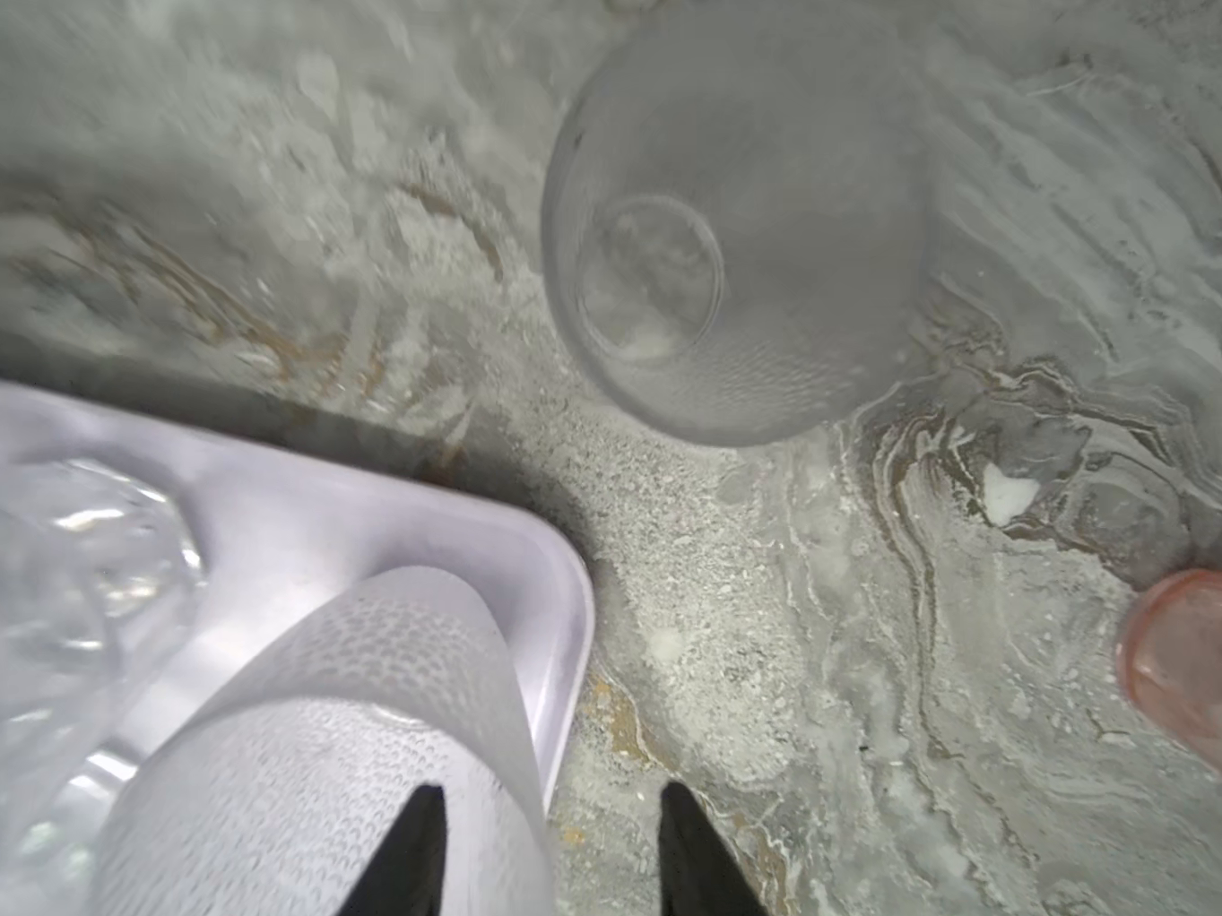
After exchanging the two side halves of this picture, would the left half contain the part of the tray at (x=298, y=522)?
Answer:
no
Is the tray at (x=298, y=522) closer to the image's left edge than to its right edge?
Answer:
yes
